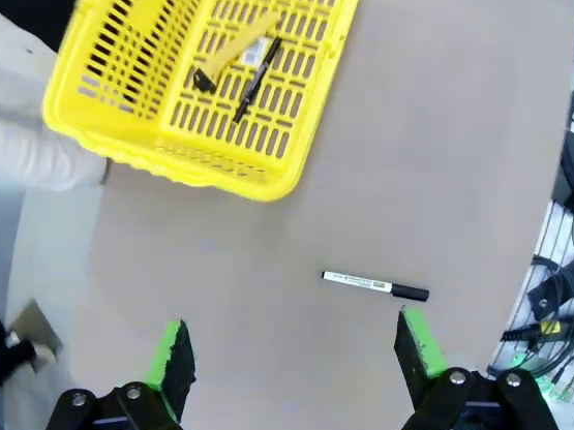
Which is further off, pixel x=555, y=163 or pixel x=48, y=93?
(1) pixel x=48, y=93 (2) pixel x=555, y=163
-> (2) pixel x=555, y=163
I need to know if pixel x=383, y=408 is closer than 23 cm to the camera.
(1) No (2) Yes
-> (1) No
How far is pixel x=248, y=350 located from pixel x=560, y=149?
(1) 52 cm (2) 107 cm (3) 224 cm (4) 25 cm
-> (1) 52 cm
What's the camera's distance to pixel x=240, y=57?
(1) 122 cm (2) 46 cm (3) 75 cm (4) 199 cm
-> (2) 46 cm
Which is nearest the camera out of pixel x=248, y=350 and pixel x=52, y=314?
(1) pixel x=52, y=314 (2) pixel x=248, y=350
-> (2) pixel x=248, y=350
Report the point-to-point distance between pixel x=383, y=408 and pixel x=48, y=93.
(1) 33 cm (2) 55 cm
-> (2) 55 cm
